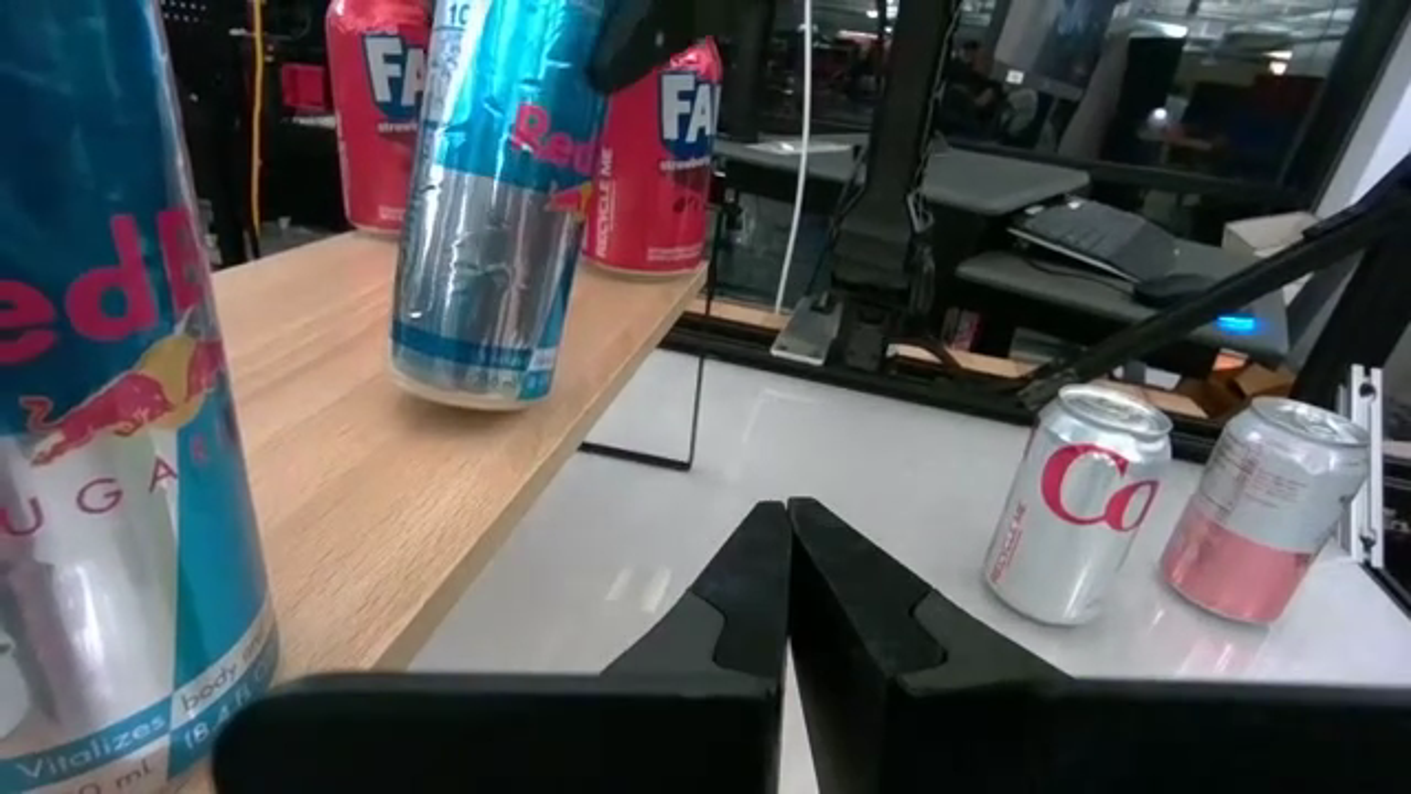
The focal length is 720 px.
Between the claim that the red can located at (x=364, y=65) is further left than the silver Coke can located at (x=1085, y=488) and the claim that the silver Coke can located at (x=1085, y=488) is further left than the red can located at (x=364, y=65), which is correct, the first claim or the second claim?
the first claim
In Hebrew reading order, which of the blue can located at (x=512, y=106) or the silver Coke can located at (x=1085, y=488) would be read first?
the silver Coke can
In pixel coordinates with the origin at the top-left and y increasing downward, which has the smaller y value: the red can located at (x=364, y=65) or the silver Coke can located at (x=1085, y=488)?
the red can
To put the red can located at (x=364, y=65) at the image centre by sliding the object itself, should it move right or left?
right
